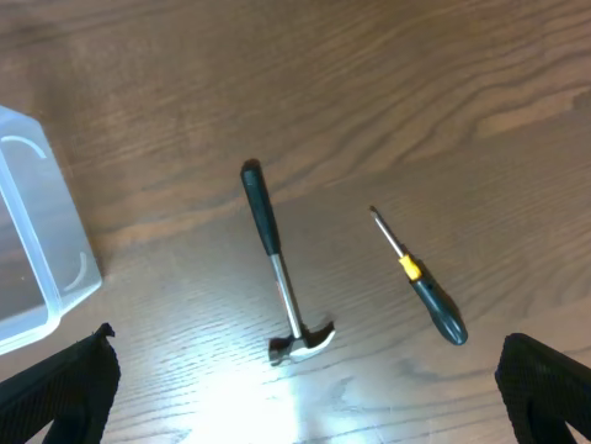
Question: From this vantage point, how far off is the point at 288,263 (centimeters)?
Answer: 37.4 cm

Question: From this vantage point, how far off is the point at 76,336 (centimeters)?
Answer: 37.5 cm

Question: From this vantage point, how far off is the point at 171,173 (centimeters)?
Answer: 36.5 cm

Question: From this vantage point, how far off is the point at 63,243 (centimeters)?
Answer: 31.4 cm

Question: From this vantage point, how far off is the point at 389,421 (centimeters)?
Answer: 39.1 cm

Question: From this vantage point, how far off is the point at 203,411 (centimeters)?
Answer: 38.5 cm

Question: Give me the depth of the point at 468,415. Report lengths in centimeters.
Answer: 39.3 cm

